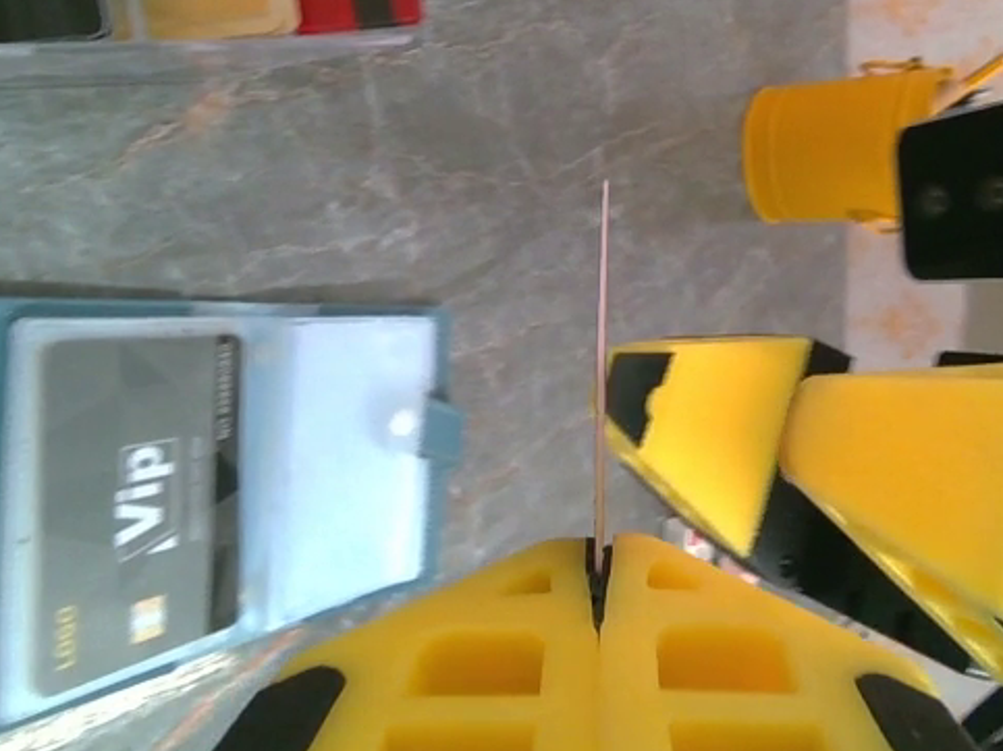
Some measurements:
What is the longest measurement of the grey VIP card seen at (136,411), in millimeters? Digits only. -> 86
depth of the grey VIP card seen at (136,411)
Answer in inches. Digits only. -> 8.4
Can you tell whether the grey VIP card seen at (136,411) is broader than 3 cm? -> Yes
